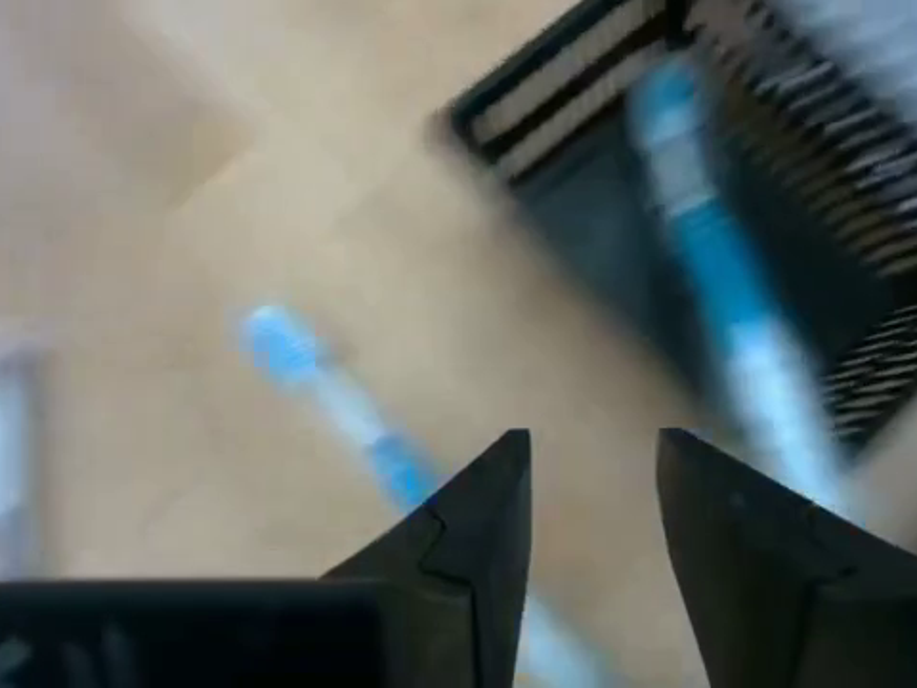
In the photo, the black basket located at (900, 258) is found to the right of the gripper.
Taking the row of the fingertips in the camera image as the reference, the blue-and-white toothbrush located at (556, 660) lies below it.
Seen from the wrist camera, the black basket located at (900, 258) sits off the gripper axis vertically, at 1.0 centimetres up.
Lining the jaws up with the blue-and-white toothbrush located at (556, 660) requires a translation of 0.3 centimetres to the left and 10.9 centimetres down.
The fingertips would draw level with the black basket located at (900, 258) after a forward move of 11.4 centimetres.
